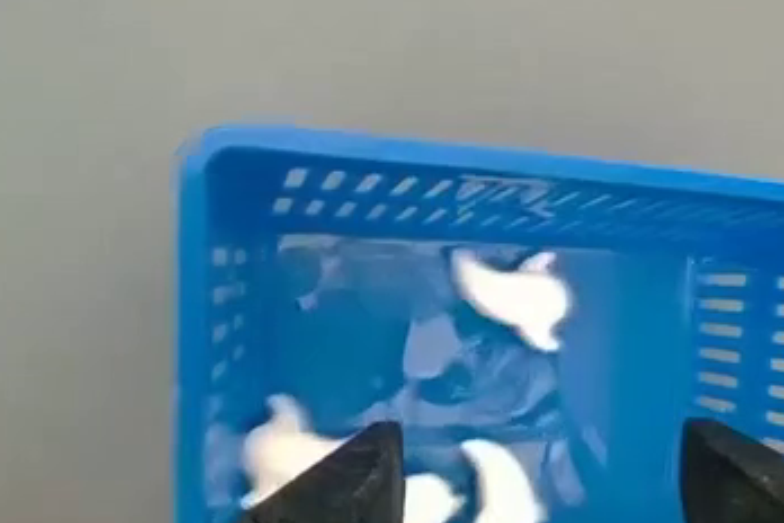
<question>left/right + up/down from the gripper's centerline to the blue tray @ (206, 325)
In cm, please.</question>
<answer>About 5.5 centimetres left and 1.5 centimetres up.</answer>
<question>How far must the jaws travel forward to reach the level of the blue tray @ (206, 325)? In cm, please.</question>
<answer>1.9 centimetres in the pointing direction.</answer>
